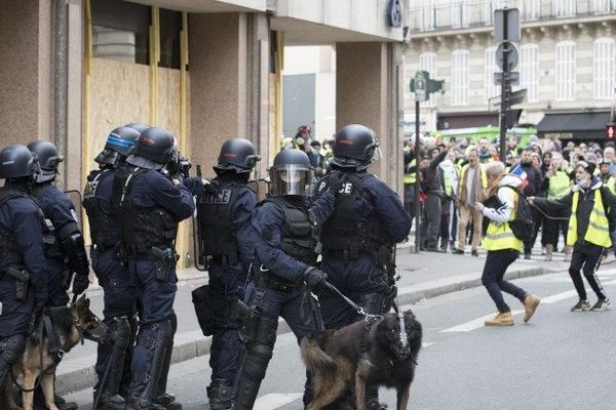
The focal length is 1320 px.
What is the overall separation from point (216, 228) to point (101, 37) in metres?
7.34

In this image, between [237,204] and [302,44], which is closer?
[237,204]

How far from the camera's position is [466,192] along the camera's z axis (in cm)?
2123

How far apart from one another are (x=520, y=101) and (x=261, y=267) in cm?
1419

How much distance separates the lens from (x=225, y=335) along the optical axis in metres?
8.88

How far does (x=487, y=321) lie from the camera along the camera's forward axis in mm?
13172

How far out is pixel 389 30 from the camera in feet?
66.6

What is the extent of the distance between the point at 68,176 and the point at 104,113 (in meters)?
1.64

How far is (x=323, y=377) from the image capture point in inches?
303

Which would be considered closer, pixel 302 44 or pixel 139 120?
pixel 139 120

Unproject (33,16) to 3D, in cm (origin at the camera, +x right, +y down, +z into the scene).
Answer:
(-285, -196, 1371)

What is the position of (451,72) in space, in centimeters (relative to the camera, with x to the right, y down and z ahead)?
(552, -512, 5088)

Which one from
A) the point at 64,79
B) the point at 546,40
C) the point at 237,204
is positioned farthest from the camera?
the point at 546,40

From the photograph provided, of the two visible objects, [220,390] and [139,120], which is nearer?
[220,390]

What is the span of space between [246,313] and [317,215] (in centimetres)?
86

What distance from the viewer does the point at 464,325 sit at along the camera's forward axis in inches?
519

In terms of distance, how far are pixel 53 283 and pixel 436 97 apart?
141 ft

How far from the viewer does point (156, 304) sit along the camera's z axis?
814 cm

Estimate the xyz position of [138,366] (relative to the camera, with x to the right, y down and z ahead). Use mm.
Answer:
(-1034, 984, 8031)

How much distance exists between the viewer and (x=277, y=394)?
9.45 m

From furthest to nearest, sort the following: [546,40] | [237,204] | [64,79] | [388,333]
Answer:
[546,40] > [64,79] > [237,204] > [388,333]

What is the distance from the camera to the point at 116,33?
1586cm

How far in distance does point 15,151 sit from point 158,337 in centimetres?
149
